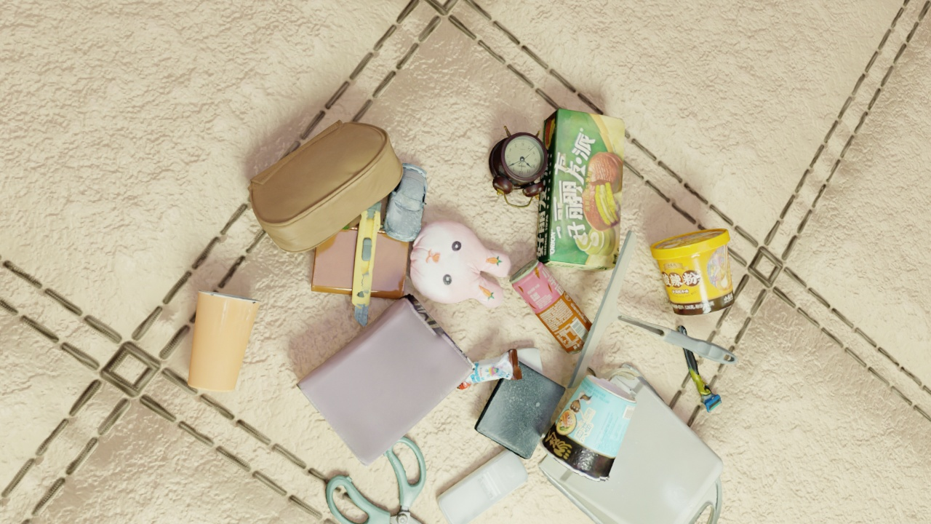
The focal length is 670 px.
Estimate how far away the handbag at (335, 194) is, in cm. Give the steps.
Endpoints: (261, 227), (390, 140)
True span ≈ 21.0 cm
Span in pixels = sqrt((390 - 261)^2 + (227 - 140)^2) = 156 px
Distance from the camera = focal length * true span / span in pixels = 670 * 21.0 / 156 = 90.2 cm
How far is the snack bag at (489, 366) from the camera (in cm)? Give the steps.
Endpoints: (457, 387), (521, 376)
True span ≈ 9.4 cm
Span in pixels = sqrt((521 - 457)^2 + (387 - 376)^2) = 65 px
Distance from the camera = focal length * true span / span in pixels = 670 * 9.4 / 65 = 96.9 cm
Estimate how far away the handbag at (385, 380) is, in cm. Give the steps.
Endpoints: (330, 426), (444, 331)
True span ≈ 20.2 cm
Span in pixels = sqrt((444 - 330)^2 + (426 - 331)^2) = 148 px
Distance from the camera = focal length * true span / span in pixels = 670 * 20.2 / 148 = 91.4 cm
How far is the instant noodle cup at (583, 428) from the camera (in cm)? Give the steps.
Endpoints: (614, 383), (568, 468)
True span ≈ 13.6 cm
Span in pixels = sqrt((614 - 568)^2 + (468 - 383)^2) = 97 px
Distance from the camera = focal length * true span / span in pixels = 670 * 13.6 / 97 = 93.9 cm
